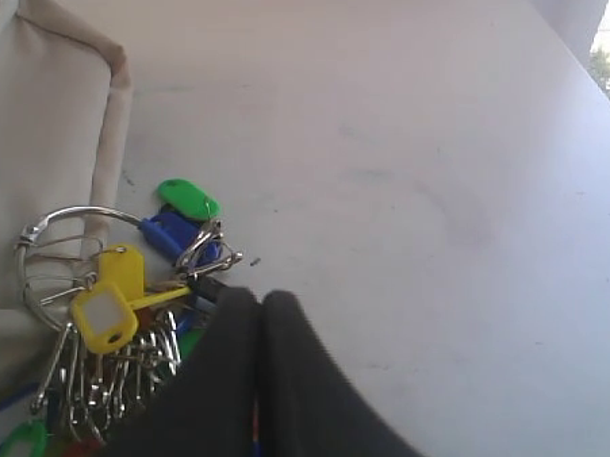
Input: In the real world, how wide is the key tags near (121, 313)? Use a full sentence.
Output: The width of the key tags near (121, 313) is 2.1 cm.
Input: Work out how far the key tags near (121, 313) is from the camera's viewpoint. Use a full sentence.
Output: From the viewpoint of this photo, the key tags near (121, 313) is 27.7 cm away.
